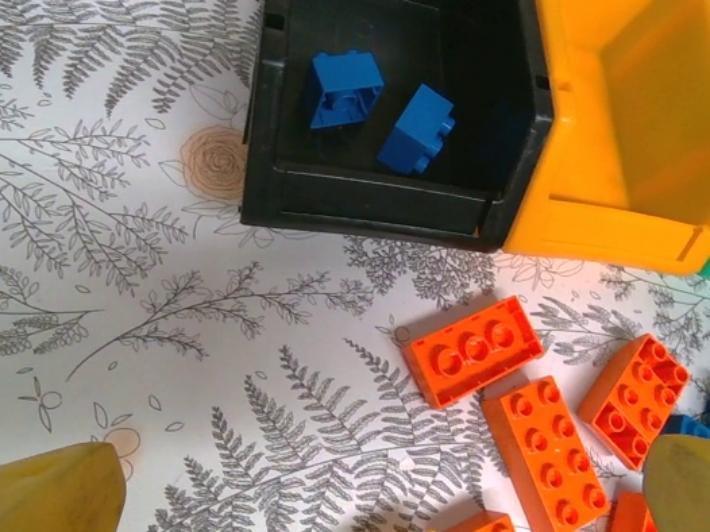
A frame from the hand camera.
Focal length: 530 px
Prompt: the surface at 61,475 vs the surface at 412,141, which is further away
Response: The surface at 412,141, I'd say.

Prompt: Measured from the camera, is the surface at 386,448 farther than the surface at 479,284? Reply YES or NO.
Response: NO.

Prompt: closer one? the surface at 679,200 / the surface at 257,378
Response: The surface at 257,378.

Prompt: Distance of the red-orange brick at pixel 473,349 from the lens? Roughly is fine.
Response: It's 25 cm away.

Prompt: Quick one: depth of the surface at 232,365? Roughly is fine.
Response: The depth is 22 cm.

